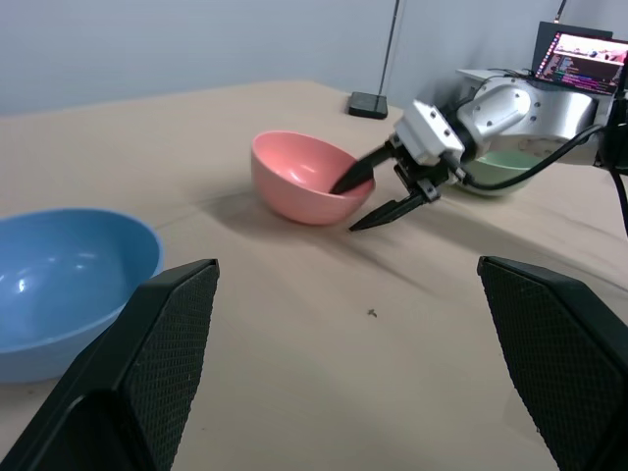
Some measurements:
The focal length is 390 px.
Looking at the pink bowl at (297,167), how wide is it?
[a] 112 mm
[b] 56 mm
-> a
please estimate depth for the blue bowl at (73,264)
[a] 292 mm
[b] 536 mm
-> a
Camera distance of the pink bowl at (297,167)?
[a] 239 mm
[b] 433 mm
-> b
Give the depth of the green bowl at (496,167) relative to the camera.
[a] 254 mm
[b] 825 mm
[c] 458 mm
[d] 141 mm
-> c
